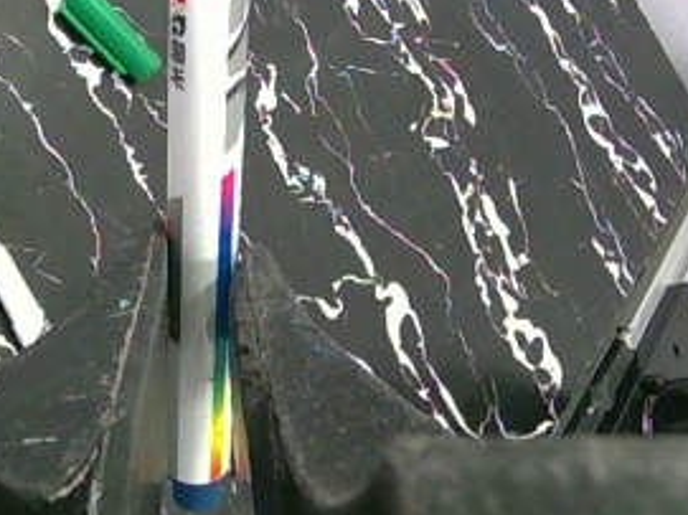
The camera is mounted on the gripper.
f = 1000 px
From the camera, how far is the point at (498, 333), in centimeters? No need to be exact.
45
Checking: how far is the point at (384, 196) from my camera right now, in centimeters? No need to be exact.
42
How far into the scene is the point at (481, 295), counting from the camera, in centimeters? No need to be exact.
45
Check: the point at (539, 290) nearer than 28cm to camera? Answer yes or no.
no
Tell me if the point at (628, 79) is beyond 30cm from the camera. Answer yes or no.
yes
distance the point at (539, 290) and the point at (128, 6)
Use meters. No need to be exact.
0.24
